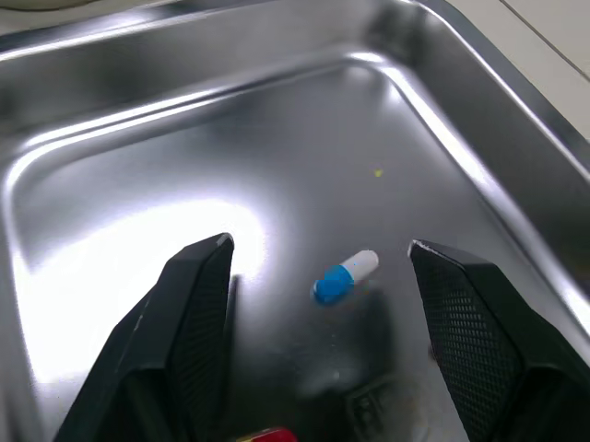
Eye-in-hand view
Q1. In terms of distance from the camera, does the surface at (x=200, y=287) exceed the surface at (x=234, y=330)?
A1. no

Q2. Given 29 centimeters, is the surface at (x=509, y=81) nearer the camera than that?
A2. yes

Q3. what is distance of the blue-white capsule at (x=344, y=277) to the camera
[cm] Just the number.
A3. 11.0

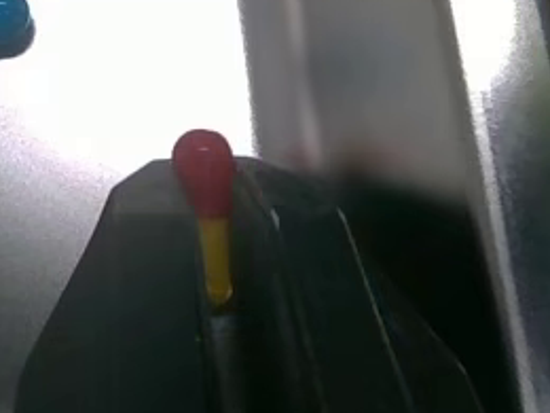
Q4. In terms of distance from the camera, does the surface at (x=303, y=289) exceed the red-yellow capsule at (x=199, y=172)?
A4. no

Q5. Given 4 centimeters, is the surface at (x=483, y=104) nearer the camera than that?
A5. no

Q6. what is distance of the surface at (x=451, y=102) to the camera
[cm] Just the number.
A6. 8.9

